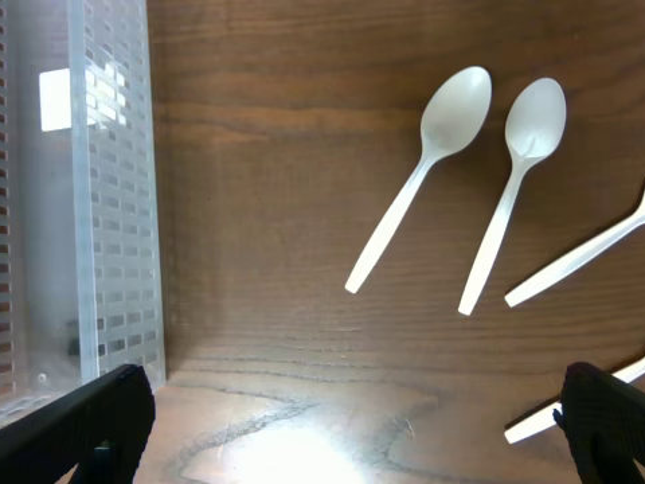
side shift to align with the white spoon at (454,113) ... Right by 2.7 in
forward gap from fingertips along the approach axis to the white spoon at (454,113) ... 8.7 in
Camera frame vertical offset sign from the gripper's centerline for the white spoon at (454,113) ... Up
